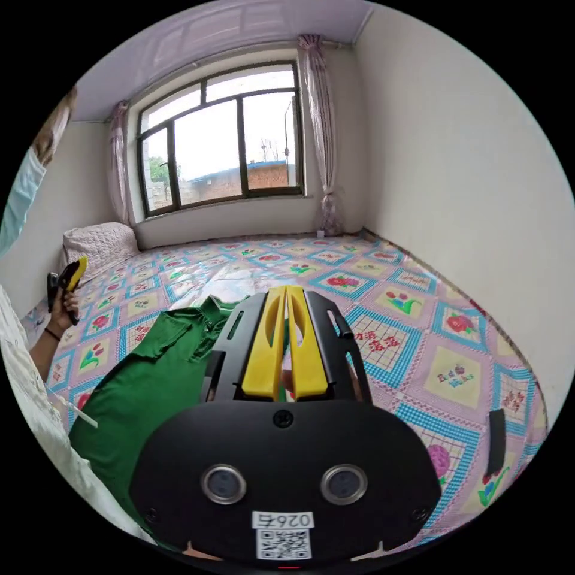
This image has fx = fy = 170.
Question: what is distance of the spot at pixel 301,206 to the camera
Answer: 6.0 feet, roughly.

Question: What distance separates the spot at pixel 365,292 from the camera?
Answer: Roughly 2.7 feet.

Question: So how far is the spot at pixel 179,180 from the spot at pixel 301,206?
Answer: Approximately 5.7 feet.

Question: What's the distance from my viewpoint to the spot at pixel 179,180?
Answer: Somewhere near 5.7 feet.

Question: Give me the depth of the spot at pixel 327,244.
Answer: I'd say 5.3 feet.

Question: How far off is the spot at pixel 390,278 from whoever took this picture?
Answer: Roughly 3.1 feet from the viewpoint.

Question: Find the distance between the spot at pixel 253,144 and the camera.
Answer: Close to 5.3 feet.

